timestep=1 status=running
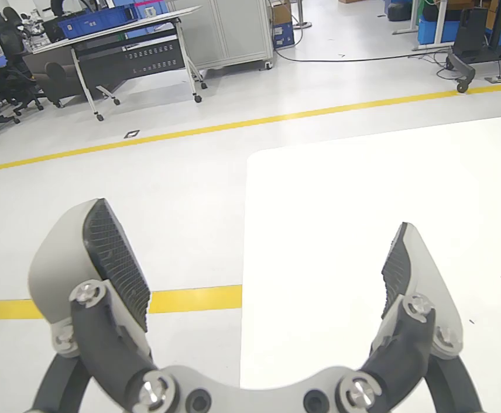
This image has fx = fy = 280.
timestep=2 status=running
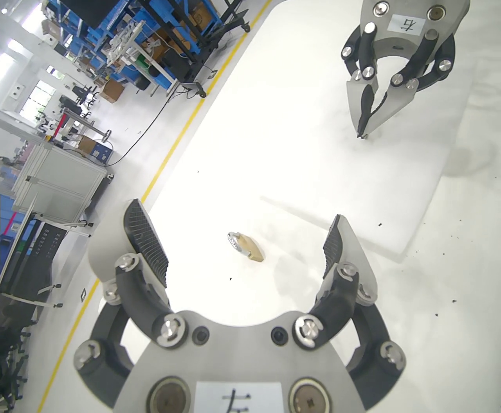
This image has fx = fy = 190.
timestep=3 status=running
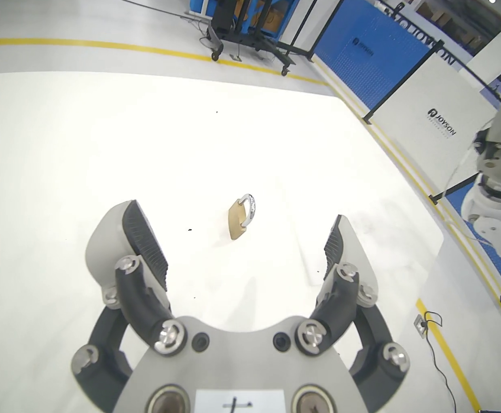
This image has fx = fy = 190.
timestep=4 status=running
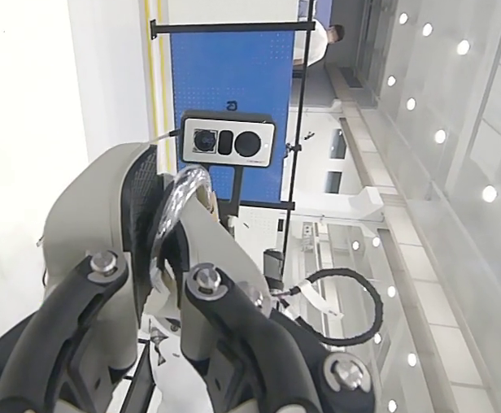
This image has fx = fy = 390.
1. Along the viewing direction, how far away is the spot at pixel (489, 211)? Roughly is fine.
The picture puts the spot at pixel (489, 211) at a depth of 9.5 metres.
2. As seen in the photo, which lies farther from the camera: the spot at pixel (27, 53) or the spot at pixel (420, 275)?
Of the two, the spot at pixel (27, 53) and the spot at pixel (420, 275), the farther is the spot at pixel (420, 275).
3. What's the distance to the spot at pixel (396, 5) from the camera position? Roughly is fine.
From the viewpoint of this photo, the spot at pixel (396, 5) is 10.7 metres away.
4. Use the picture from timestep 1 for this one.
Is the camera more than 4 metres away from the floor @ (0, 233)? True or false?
false
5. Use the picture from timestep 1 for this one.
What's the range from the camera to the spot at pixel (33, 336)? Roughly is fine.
Measured from the camera, the spot at pixel (33, 336) is 1.2 metres away.
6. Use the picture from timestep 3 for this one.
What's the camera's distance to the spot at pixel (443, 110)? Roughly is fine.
The spot at pixel (443, 110) appears at a camera distance of 2.2 metres.
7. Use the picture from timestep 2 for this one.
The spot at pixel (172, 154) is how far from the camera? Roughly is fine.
The camera sees the spot at pixel (172, 154) at a depth of 2.0 metres.
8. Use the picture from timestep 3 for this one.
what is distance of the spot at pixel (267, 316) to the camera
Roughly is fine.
The z-distance from the camera to the spot at pixel (267, 316) is 0.2 metres.
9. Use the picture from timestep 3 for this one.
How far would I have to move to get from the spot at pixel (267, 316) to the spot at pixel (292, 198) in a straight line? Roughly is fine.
The spot at pixel (267, 316) and the spot at pixel (292, 198) are 0.2 metres apart.
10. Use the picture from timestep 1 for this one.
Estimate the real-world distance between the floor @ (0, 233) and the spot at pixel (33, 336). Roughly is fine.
From the floor @ (0, 233) to the spot at pixel (33, 336) it is 1.0 metres.
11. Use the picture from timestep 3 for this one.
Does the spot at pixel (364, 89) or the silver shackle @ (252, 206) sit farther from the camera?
Looking at the spot at pixel (364, 89) and the silver shackle @ (252, 206), the one further back is the spot at pixel (364, 89).
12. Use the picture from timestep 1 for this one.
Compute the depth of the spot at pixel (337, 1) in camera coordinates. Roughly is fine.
The estimated depth of the spot at pixel (337, 1) from the camera is 5.1 metres.
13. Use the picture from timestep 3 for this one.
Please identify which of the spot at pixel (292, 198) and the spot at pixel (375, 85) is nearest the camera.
Between the spot at pixel (292, 198) and the spot at pixel (375, 85), the lens is nearest to the spot at pixel (292, 198).
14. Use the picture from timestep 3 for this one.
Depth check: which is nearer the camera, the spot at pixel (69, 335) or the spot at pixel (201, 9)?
Looking at the spot at pixel (69, 335) and the spot at pixel (201, 9), what sits nearer the lens is the spot at pixel (69, 335).
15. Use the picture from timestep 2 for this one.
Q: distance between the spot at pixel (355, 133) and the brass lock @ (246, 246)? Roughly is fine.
A string stretched from the spot at pixel (355, 133) to the brass lock @ (246, 246) would measure 0.2 metres.
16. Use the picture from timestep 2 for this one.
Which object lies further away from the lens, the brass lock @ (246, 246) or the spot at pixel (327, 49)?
Between the brass lock @ (246, 246) and the spot at pixel (327, 49), the more distant from the lens is the spot at pixel (327, 49).
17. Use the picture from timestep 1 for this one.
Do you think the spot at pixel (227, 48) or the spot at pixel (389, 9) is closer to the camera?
Of the spot at pixel (227, 48) and the spot at pixel (389, 9), the camera is closer to the spot at pixel (227, 48).
